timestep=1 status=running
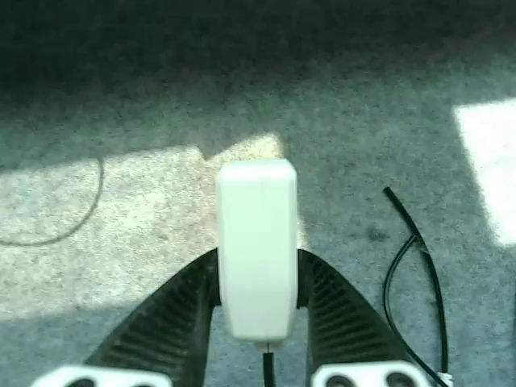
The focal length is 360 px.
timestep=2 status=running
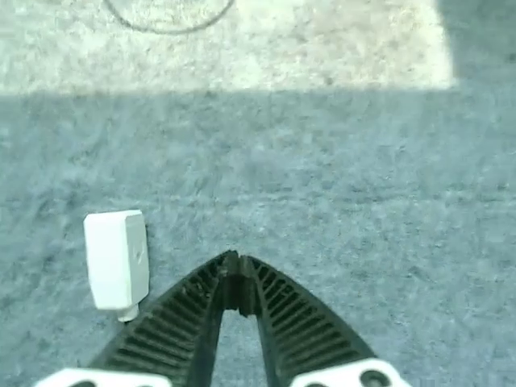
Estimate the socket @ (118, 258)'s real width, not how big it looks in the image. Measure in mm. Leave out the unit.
31
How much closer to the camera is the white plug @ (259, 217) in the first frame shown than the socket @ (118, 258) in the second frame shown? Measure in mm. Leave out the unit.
71
